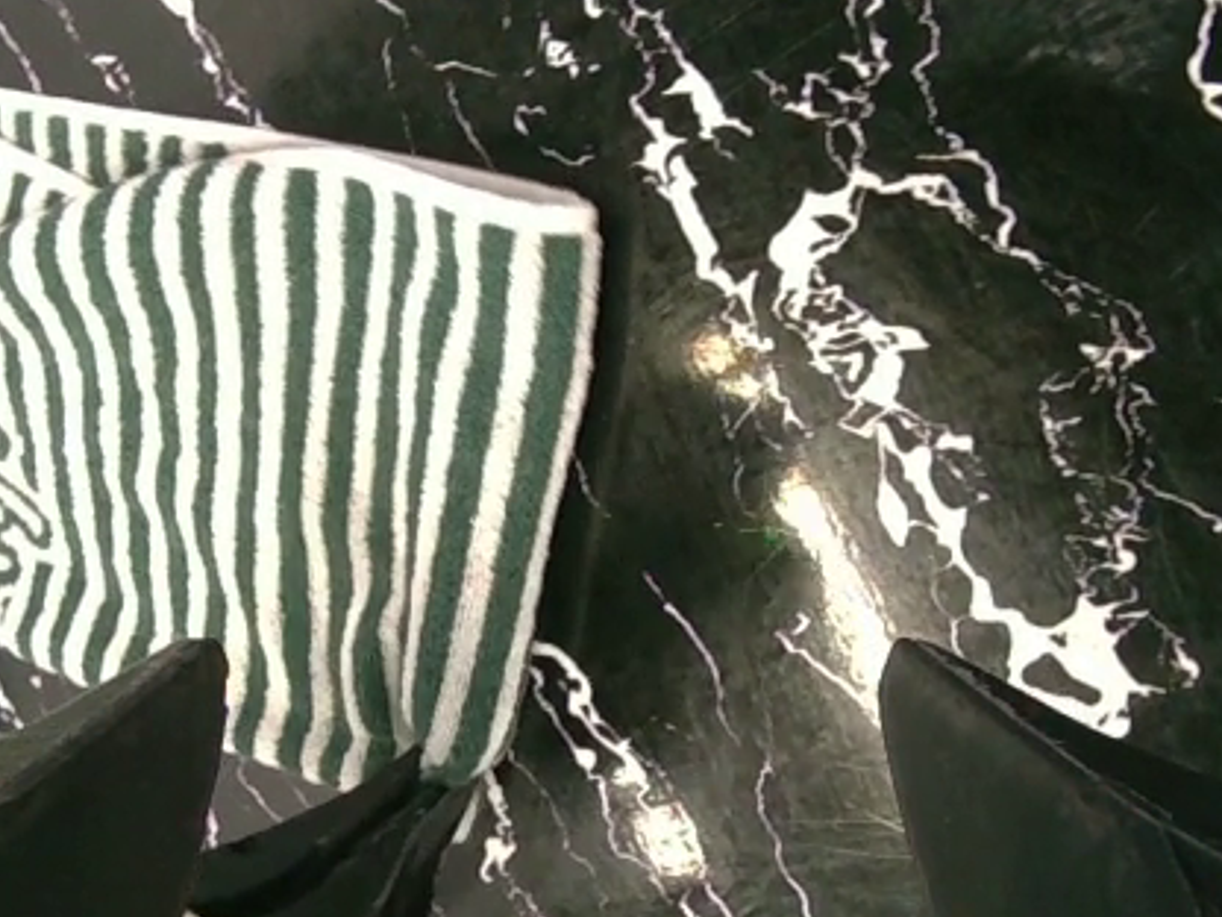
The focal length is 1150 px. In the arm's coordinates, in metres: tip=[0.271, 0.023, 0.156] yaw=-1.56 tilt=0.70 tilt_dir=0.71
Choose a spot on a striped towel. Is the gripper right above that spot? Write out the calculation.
Striped towel: pixel (104, 383)
Spot straight below the gripper: (853, 405)
Error right in the picture ~ -0.229 m
Error up in the picture ~ -0.015 m
Picture right, in the arm's axes = (cos(yaw), sin(yaw)) = (cos(-1.56), sin(-1.56)) = (0.011, -1.000)
Picture up, in the arm's axes = (-sin(yaw), cos(yaw)) = (1.000, 0.011)
Move = error right * picture right + error up * picture up = -0.229 * (0.011, -1.000) + (-0.015) * (1.000, 0.011) = (-0.018, 0.229) m
Goal = tip + move = (0.271, 0.023) + (-0.018, 0.229) = (0.253, 0.252) m
Length of the move = sqrt((-0.018)**2 + 0.229**2) = 0.230 m
Lined up (within 0.02 m)? 0.230 >= 0.02, so no
